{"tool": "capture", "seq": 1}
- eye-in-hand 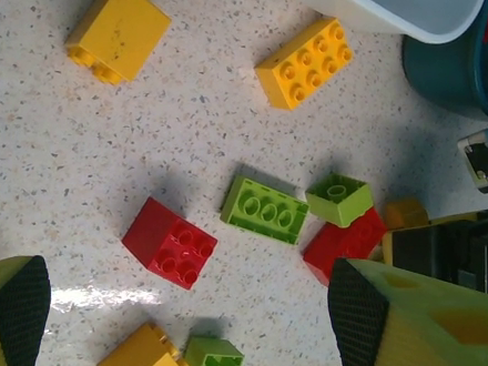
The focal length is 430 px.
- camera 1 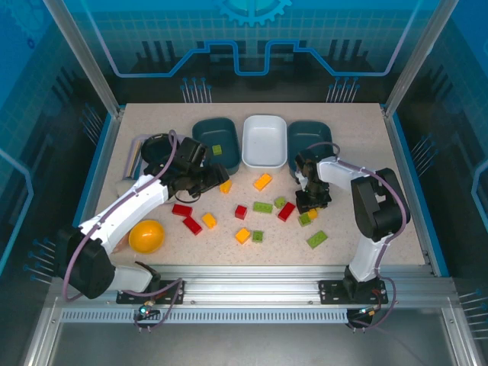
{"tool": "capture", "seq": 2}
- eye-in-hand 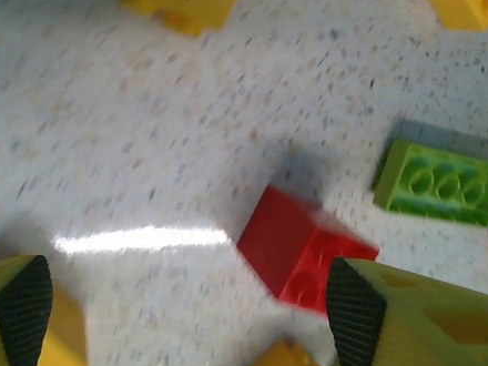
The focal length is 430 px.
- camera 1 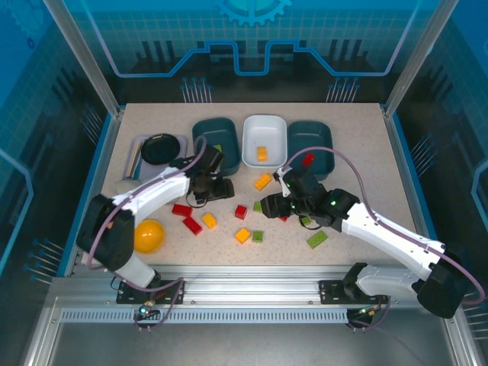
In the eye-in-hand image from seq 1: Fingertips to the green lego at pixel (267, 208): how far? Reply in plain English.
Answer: About 208 millimetres straight-line.
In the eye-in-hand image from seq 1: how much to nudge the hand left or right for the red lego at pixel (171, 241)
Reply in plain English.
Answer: About 9 millimetres left, I think.
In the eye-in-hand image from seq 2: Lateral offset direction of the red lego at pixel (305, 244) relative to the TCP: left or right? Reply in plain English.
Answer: Right, that's it.
